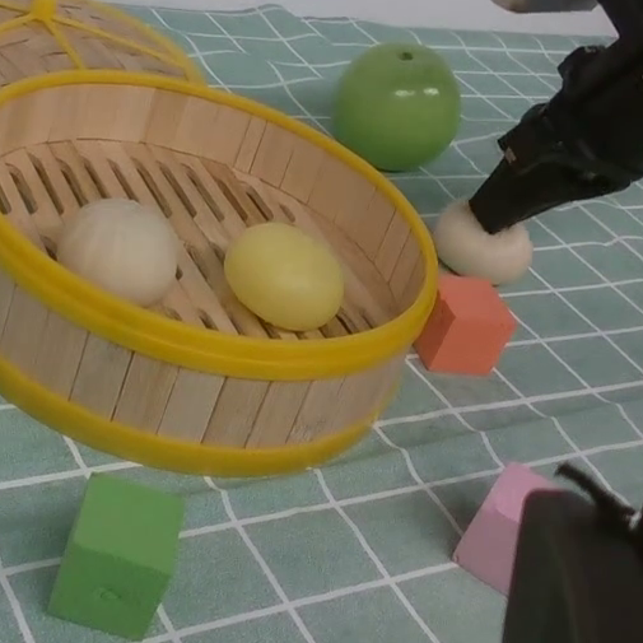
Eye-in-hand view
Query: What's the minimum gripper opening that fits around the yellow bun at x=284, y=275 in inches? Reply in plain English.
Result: The yellow bun at x=284, y=275 is roughly 2.1 in across.
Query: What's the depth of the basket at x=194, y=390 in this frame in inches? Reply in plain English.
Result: In camera coordinates, the basket at x=194, y=390 has a depth of 16.8 in.
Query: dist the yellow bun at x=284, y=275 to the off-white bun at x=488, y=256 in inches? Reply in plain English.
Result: The straight-line distance between the yellow bun at x=284, y=275 and the off-white bun at x=488, y=256 is 6.3 in.
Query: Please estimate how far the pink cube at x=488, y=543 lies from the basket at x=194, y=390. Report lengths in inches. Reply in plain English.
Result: The segment joining the pink cube at x=488, y=543 and the basket at x=194, y=390 has a length of 5.0 in.
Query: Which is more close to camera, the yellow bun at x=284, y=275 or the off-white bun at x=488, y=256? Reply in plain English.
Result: Checking the yellow bun at x=284, y=275 against the off-white bun at x=488, y=256, the one with less depth is the yellow bun.
